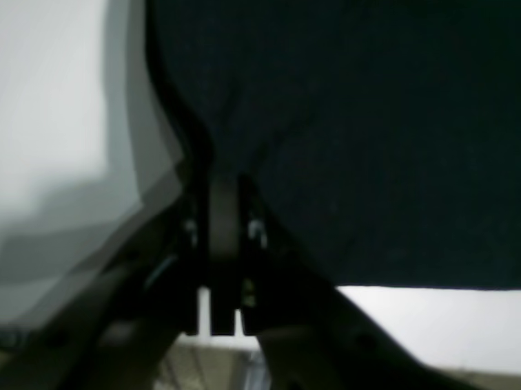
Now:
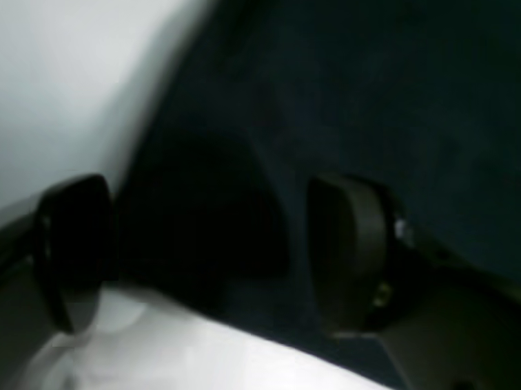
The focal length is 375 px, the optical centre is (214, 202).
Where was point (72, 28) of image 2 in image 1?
out of view
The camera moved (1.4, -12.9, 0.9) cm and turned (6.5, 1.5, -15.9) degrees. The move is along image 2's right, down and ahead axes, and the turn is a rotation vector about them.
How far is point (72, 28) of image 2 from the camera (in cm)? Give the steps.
Same point in image 1: out of view, so can't triangulate
Depth ≈ 12.0 cm
